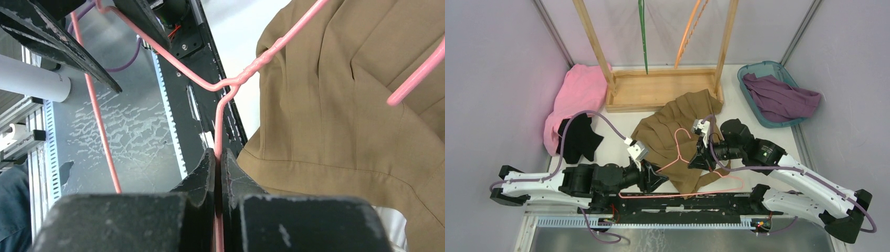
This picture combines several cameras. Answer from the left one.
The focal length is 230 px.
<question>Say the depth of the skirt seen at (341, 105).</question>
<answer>27.5 cm.</answer>
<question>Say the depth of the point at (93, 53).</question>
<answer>55.9 cm.</answer>
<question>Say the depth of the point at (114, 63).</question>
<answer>52.1 cm.</answer>
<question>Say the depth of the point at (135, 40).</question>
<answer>50.4 cm.</answer>
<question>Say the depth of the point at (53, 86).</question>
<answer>54.2 cm.</answer>
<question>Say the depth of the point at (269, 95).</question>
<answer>32.0 cm.</answer>
